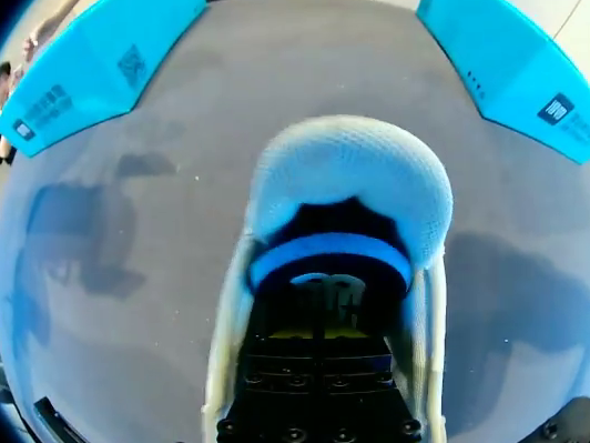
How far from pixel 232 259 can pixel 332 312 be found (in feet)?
0.272

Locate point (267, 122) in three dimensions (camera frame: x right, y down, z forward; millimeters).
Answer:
(-24, -83, 183)

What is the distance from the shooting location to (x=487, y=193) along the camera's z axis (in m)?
0.163

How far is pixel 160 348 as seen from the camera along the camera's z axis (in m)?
0.134

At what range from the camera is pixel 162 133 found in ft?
0.609

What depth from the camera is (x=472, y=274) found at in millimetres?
143

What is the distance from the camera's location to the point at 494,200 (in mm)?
161

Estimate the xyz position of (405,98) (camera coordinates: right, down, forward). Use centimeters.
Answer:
(10.7, -12.6, 19.3)

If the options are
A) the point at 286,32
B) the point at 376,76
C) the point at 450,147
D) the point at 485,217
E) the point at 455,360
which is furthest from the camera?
the point at 286,32

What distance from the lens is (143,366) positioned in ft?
0.423

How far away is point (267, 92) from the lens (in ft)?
0.637

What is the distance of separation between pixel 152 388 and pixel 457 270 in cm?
25.9

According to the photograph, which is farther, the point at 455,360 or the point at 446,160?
the point at 446,160

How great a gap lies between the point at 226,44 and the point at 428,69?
256 mm

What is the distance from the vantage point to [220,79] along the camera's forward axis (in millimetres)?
204

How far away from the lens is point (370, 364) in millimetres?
65

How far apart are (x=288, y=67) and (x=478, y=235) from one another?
9.57 inches

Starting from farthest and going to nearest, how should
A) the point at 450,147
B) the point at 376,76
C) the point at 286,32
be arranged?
1. the point at 286,32
2. the point at 376,76
3. the point at 450,147

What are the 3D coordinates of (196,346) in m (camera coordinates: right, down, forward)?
(-0.070, 0.085, 0.135)

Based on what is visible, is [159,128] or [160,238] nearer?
[160,238]

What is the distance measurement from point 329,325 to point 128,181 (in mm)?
205

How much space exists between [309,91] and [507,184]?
0.223 meters
